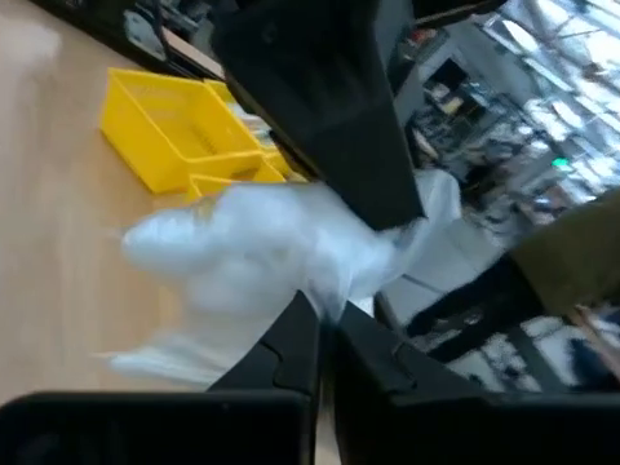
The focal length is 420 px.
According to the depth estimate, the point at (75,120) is 1.2 ft from the camera.
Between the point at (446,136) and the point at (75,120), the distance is 16.5 ft.
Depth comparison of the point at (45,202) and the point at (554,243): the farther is the point at (554,243).
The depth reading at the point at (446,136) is 16.2 ft.
